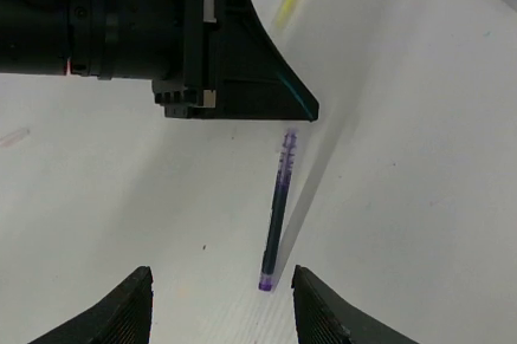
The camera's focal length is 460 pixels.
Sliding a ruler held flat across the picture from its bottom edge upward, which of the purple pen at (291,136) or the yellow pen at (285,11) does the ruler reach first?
The purple pen.
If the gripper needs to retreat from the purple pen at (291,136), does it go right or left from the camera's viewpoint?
Left.
